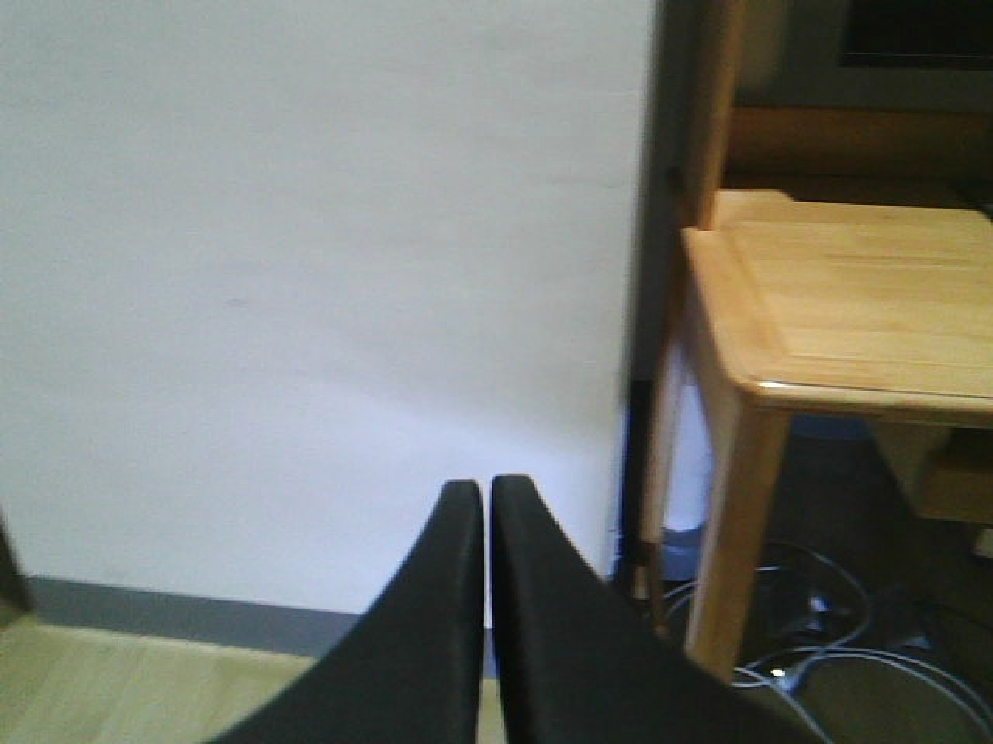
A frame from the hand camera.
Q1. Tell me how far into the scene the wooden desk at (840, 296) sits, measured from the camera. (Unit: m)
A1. About 0.661 m

